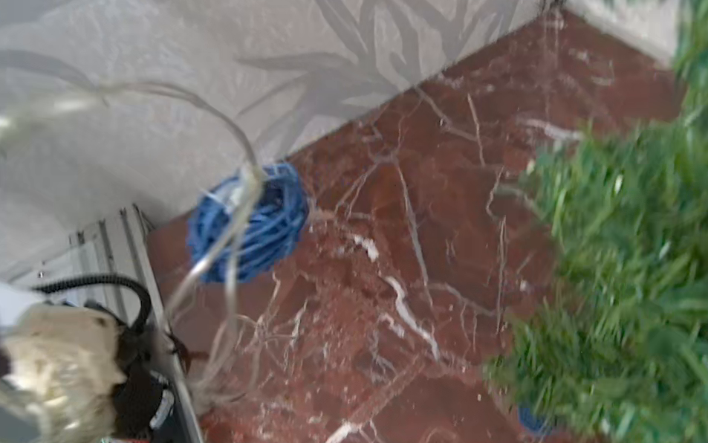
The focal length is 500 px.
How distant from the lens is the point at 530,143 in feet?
2.041

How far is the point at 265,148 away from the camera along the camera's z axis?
81.1 cm

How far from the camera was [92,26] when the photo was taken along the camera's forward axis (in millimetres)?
650

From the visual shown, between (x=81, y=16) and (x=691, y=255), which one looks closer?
(x=691, y=255)

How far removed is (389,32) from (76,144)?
1.444ft

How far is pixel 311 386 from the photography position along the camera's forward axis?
50.4cm

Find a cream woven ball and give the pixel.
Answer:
(61, 363)

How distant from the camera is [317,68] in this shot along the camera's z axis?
77.1cm

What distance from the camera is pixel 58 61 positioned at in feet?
2.152

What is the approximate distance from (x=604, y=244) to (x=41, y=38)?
2.145ft

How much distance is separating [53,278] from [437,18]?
2.088 ft

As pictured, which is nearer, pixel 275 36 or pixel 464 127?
pixel 464 127

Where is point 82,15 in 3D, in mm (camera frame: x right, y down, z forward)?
(-287, -205, 641)

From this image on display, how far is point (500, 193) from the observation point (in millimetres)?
587

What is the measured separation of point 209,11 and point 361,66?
0.719 feet

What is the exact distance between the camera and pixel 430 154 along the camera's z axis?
0.665m

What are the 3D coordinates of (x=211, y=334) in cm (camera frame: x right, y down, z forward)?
(-15.2, 12.1, 58.5)

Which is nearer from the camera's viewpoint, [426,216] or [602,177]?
[602,177]
